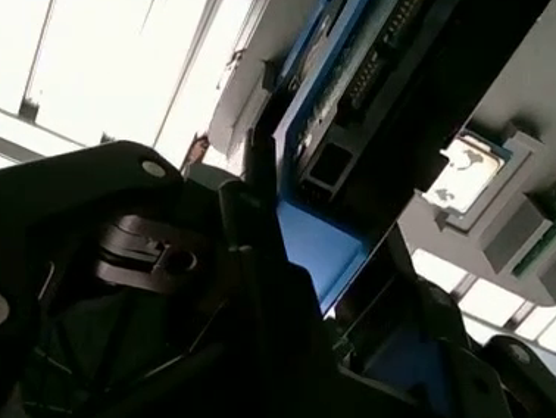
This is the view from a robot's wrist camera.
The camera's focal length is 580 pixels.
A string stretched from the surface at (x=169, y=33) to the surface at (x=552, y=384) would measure 204 mm.
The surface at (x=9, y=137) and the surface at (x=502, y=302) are 267 mm apart.
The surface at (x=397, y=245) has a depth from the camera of 142 mm.
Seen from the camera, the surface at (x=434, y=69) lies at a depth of 110 mm.
